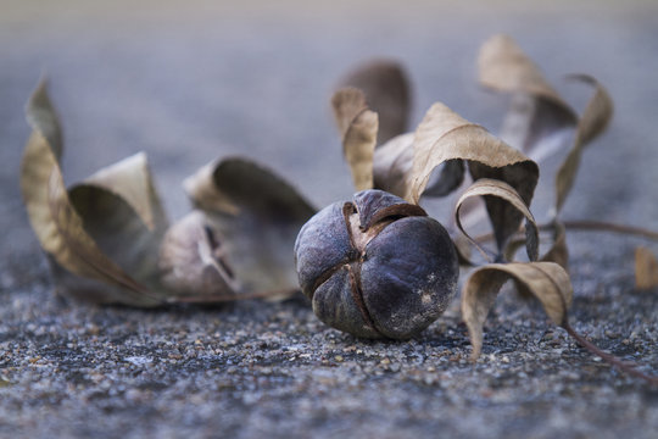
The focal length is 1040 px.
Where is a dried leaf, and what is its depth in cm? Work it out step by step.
Location: (67, 222)
Edge pixels: (28, 107), (126, 303)
Size in the image = √((126 − 28)² + (303 − 107)²) = 219 px
Physical size ≈ 4.4 cm
Depth = focal length × physical size / size in the image = 1040 × 4.4 / 219 = 20.9 cm
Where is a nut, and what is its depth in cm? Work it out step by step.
Location: (377, 266)
Edge pixels: (295, 243), (456, 289)
Size in the image = √((456 − 295)² + (289 − 243)²) = 167 px
Physical size ≈ 2.9 cm
Depth = focal length × physical size / size in the image = 1040 × 2.9 / 167 = 18.1 cm
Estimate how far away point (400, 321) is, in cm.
17.9
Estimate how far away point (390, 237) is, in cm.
17.8
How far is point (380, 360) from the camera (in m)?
0.178
